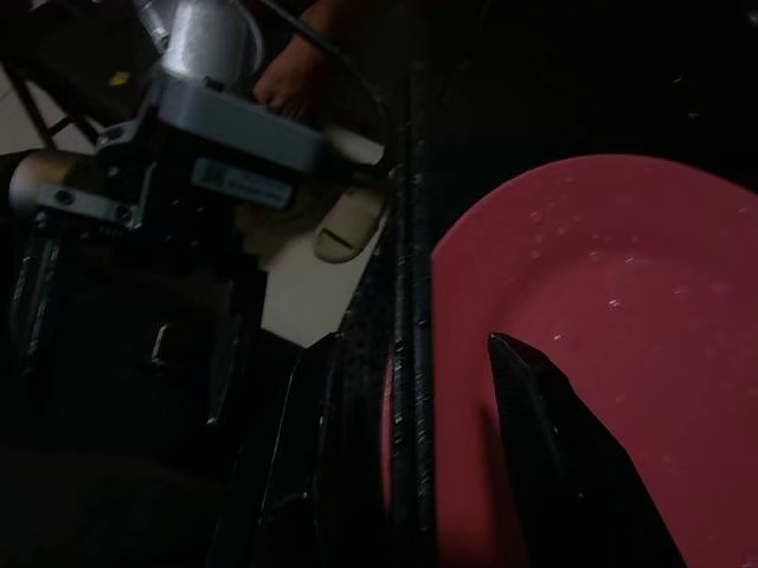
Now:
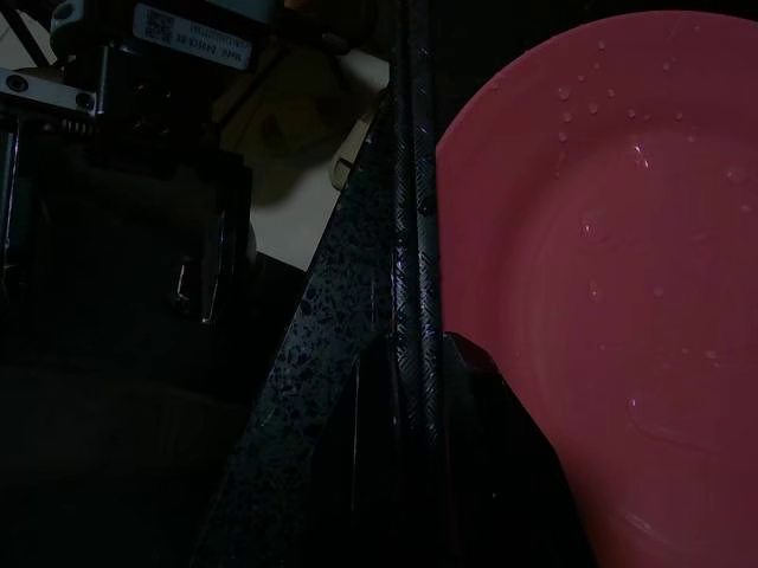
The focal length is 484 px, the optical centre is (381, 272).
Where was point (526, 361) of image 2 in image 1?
hidden
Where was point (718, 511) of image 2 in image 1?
out of view
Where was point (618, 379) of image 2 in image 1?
hidden
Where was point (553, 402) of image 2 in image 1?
hidden
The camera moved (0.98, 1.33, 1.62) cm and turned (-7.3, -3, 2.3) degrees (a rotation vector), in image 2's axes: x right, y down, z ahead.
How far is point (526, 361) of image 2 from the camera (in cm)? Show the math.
Same point in image 1: hidden, so can't triangulate
Estimated depth ≈ 12.4 cm
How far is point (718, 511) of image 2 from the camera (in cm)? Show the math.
Same point in image 1: out of view, so can't triangulate
Estimated depth ≈ 12.1 cm
